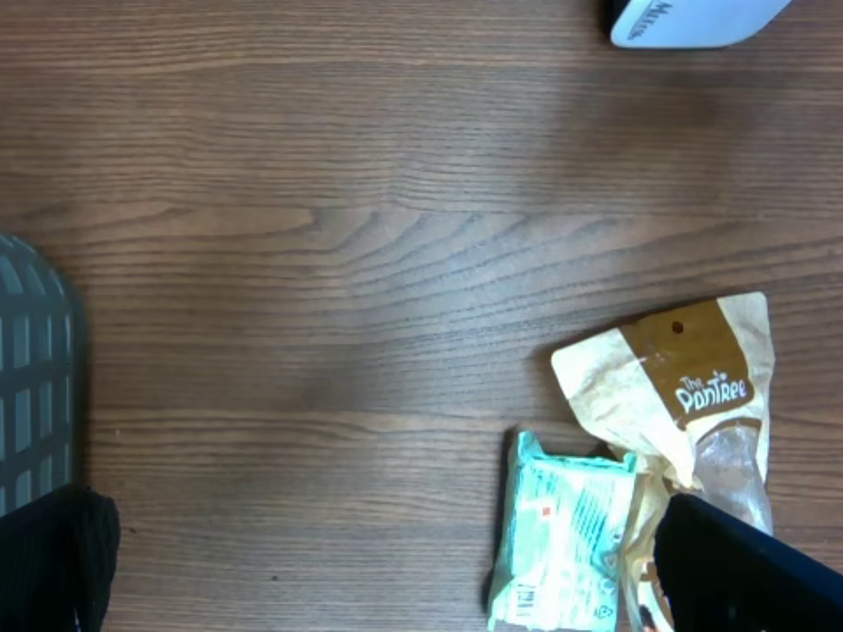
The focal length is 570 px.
Question: If someone blew on the white barcode scanner from the side facing away from the middle of the photo, which way would it drift in the image, left or right?
Answer: Left.

Question: If the gripper must move toward the white barcode scanner, should it shift right or left in this view?
Answer: Right.

